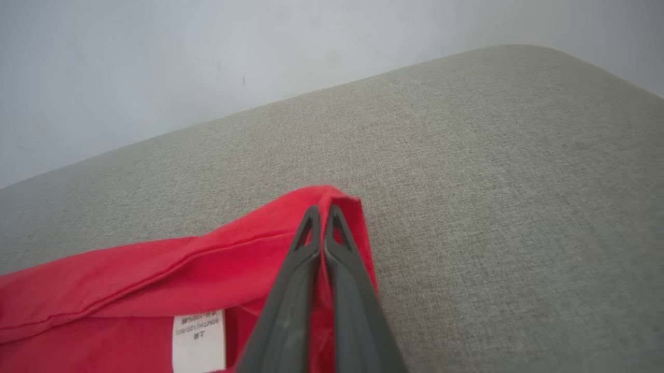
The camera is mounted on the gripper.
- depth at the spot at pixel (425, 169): 17.5 centimetres
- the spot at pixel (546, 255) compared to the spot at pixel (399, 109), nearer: the spot at pixel (546, 255)
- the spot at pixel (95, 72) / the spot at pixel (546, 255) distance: 65.8 centimetres
